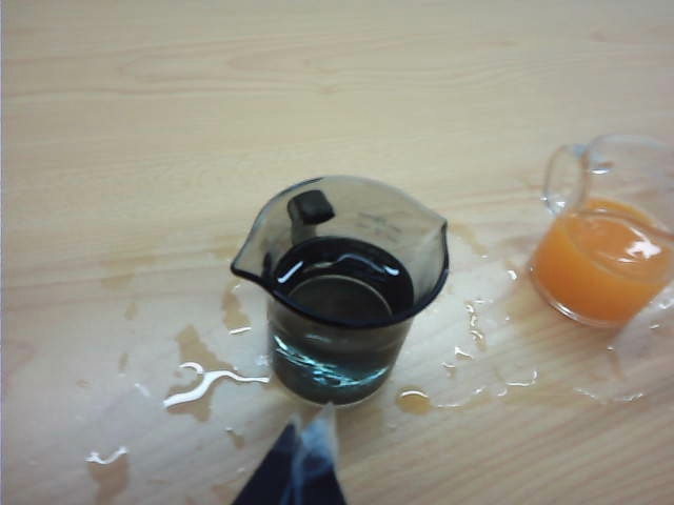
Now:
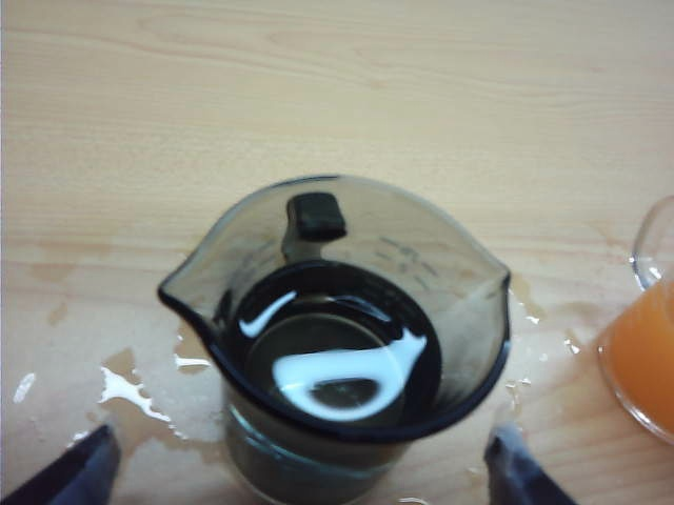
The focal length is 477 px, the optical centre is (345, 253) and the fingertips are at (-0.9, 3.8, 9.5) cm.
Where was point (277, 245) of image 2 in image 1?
[289, 231]
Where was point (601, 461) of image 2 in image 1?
[538, 343]
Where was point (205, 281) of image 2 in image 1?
[255, 258]
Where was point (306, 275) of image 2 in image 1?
[311, 249]
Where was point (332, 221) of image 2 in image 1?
[323, 208]
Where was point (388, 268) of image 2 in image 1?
[367, 234]
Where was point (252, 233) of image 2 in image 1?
[274, 224]
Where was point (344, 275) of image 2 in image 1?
[337, 244]
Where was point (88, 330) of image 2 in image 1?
[158, 318]
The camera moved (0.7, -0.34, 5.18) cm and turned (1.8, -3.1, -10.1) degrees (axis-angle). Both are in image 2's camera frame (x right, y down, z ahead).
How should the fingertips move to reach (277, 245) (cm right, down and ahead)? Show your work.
Same point in image 1: (289, 231)
Lens distortion: small
With the camera's turn undone = (289, 231) rotated by (-1.8, 3.1, 10.1) degrees = (318, 239)
Shift in x = 318 - 277 = 41 px
Pixels from centre = 318 - 345 = -27 px
Depth = (focal length · move right - pixels from centre · move ahead) / shift = (477 · 0.7 - (-27) · 5.18) / 41 = (333.9 - (-139.86)) / 41 = 473.76 / 41 = 11.6 cm
Right of the camera = (x - centre x) · depth / focal length = (277 - 345) · 11.6 / 477 = -1.7 cm
Down from the camera = (y - centre y) · depth / focal length = (245 - 253) · 11.6 / 477 = -0.2 cm
Offset = (right, down, depth) - fingertips = (-1.7, -0.2, 11.6) - (-0.9, 3.8, 9.5) = (-0.8, -4.0, 2.1) cm
Between the fingers? no
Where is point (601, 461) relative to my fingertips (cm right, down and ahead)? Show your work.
Same point in image 1: (538, 343)
Lens distortion: small
With the camera's turn undone = (538, 343) rotated by (-1.8, 3.1, 10.1) degrees = (549, 397)
Shift in y = 397 - 461 = -64 px
Pixels from centre = 397 - 253 = 144 px
Depth = (focal length · move down - pixels from centre · move ahead) / shift = (477 · (-0.34) - 144 · 5.18) / (-64) = (-162.18 - 745.92) / (-64) = -908.1 / (-64) = 14.2 cm
Right of the camera = (x - centre x) · depth / focal length = (601 - 345) · 14.2 / 477 = 7.6 cm
Down from the camera = (y - centre y) · depth / focal length = (461 - 253) · 14.2 / 477 = 6.2 cm
Offset = (right, down, depth) - fingertips = (7.6, 6.2, 14.2) - (-0.9, 3.8, 9.5) = (8.5, 2.4, 4.7) cm
Between the fingers? no
